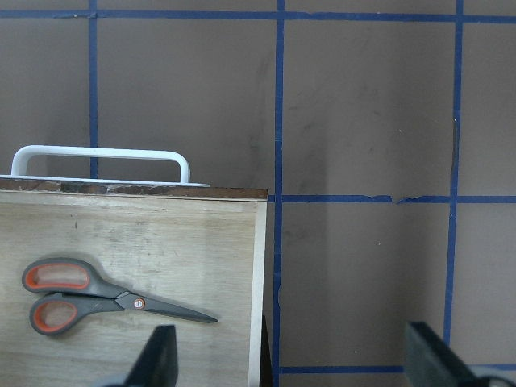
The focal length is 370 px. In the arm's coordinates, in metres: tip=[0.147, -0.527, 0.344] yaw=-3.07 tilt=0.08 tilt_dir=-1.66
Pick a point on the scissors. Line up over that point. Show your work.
Scissors: pixel (81, 293)
Spot straight below the gripper: (266, 233)
Gap right in the image: about -0.192 m
Gap up in the image: about -0.043 m
Image right, in the arm's axes = (cos(yaw), sin(yaw)) = (cos(-3.07), sin(-3.07)) = (-0.997, -0.072)
Image up, in the arm's axes = (-sin(yaw), cos(yaw)) = (0.072, -0.997)
Move = gap right * image right + gap up * image up = -0.192 * (-0.997, -0.072) + (-0.043) * (0.072, -0.997) = (0.188, 0.057) m
Goal = tip + move = (0.147, -0.527) + (0.188, 0.057) = (0.335, -0.470) m
Length of the move = sqrt(0.188^2 + 0.057^2) = 0.196 m
Lined up before the move (within 0.02 m)? 0.196 >= 0.02, so no
